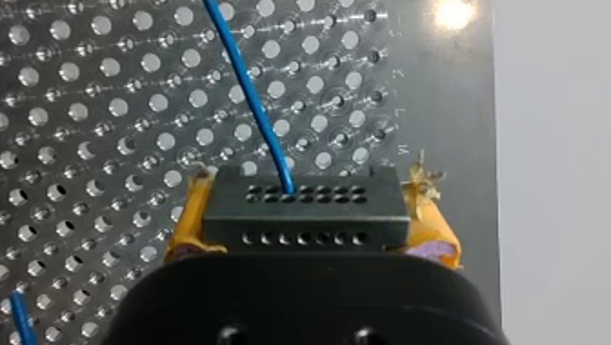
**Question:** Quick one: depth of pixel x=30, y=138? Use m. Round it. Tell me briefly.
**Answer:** About 0.27 m from the camera.

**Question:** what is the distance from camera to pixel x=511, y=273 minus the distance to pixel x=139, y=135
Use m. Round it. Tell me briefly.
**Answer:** 0.05 m, approximately.

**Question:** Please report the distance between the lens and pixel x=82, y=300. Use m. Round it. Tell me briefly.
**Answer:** Pixel x=82, y=300 sits about 0.30 m away.

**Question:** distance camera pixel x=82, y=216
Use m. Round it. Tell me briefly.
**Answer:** 0.28 m or so.

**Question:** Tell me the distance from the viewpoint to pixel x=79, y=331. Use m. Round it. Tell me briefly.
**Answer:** 0.30 m, roughly.

